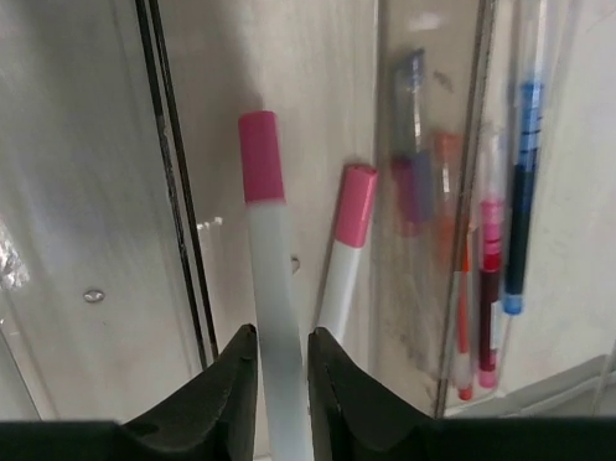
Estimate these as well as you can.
Measured left/right from the fingertips, the blue pen located at (532, 6) sits 9 cm to the right.
Measured at the fingertips, my distance to the pink cap located at (262, 171) is 5 cm.
To be level with the blue pen located at (532, 6), the gripper must still advance 11 cm.
